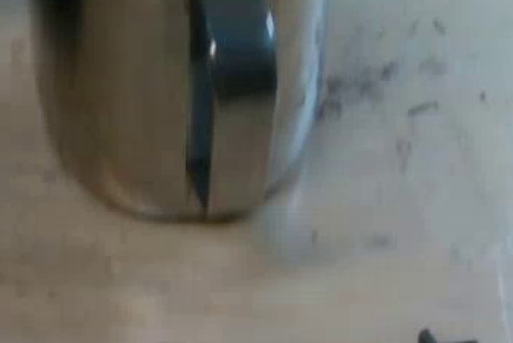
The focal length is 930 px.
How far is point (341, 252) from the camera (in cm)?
24.9
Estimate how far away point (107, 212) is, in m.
0.258
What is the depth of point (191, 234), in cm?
25.3
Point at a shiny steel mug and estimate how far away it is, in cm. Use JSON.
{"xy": [174, 25], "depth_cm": 20.1}
